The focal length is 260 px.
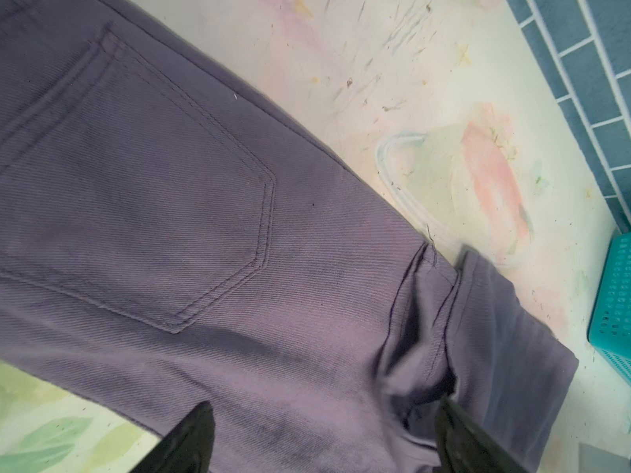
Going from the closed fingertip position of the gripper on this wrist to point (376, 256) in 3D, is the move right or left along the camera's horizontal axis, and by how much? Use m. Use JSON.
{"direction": "right", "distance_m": 0.054}

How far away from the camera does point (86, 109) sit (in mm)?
159

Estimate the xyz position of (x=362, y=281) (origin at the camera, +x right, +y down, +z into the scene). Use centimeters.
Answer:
(4.1, 3.8, 23.0)

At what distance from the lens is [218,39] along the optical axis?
19.3 cm

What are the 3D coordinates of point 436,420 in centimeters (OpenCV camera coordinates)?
(4.1, 5.8, 8.3)

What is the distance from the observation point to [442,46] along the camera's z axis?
0.29 meters

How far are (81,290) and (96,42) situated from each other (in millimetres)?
131

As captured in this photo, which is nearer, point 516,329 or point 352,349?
point 352,349

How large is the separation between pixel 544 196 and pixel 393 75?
11.78 inches

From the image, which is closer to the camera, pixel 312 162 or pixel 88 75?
pixel 88 75

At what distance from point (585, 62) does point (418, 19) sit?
271 mm

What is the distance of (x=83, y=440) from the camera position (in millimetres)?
153

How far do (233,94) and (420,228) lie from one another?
0.20 m

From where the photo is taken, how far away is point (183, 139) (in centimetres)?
18.0

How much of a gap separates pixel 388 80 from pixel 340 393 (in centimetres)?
26.5

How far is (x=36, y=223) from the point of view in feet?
0.47

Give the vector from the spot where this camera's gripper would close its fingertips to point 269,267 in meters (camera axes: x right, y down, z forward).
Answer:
(-0.036, -0.034, 0.107)

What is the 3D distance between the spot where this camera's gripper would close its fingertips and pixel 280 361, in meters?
0.11

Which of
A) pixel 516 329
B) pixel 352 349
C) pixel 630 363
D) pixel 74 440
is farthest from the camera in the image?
pixel 630 363

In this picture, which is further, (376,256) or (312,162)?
(376,256)

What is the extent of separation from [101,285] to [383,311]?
8.07 inches

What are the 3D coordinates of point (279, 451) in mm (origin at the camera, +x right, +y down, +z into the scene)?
(-26, 148, 187)

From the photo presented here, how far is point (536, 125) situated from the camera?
37.0cm

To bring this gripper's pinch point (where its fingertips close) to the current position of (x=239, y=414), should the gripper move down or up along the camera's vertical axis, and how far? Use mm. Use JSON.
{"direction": "down", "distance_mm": 59}

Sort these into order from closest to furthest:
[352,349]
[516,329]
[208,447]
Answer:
1. [208,447]
2. [352,349]
3. [516,329]

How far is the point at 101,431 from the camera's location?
0.16 meters

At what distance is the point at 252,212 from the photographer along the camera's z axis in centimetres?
19.6
